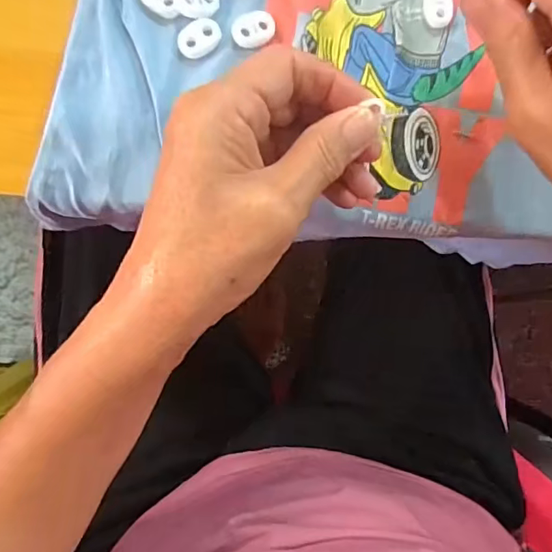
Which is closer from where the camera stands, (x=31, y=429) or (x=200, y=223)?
(x=200, y=223)

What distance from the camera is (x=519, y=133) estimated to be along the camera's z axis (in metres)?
0.22

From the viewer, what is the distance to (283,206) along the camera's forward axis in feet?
0.64

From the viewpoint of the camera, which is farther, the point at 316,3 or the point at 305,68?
the point at 316,3

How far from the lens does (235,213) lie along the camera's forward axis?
7.54 inches

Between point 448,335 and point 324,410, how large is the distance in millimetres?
120

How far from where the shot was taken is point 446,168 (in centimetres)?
28.4

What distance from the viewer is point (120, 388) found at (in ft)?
0.68

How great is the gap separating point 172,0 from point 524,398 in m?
0.83

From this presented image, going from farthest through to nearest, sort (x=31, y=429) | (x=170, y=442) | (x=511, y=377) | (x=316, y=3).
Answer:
1. (x=511, y=377)
2. (x=170, y=442)
3. (x=316, y=3)
4. (x=31, y=429)

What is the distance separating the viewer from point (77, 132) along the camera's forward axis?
271 mm

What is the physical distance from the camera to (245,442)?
0.41 meters

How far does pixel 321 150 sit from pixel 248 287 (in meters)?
0.06

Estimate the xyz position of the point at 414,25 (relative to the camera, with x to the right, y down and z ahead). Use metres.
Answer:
(0.076, -0.137, 0.281)

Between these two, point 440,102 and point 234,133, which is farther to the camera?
point 440,102

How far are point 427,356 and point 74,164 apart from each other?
0.961ft

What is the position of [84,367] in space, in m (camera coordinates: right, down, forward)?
(-0.073, 0.036, 0.206)

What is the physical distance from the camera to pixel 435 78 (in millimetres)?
283

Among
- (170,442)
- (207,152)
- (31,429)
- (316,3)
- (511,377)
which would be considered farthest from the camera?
(511,377)

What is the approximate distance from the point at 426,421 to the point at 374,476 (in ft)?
0.25

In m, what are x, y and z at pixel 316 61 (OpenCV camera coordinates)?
(0.017, -0.086, 0.210)

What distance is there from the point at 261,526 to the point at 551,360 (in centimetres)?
70.3

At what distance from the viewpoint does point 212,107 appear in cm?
19.1
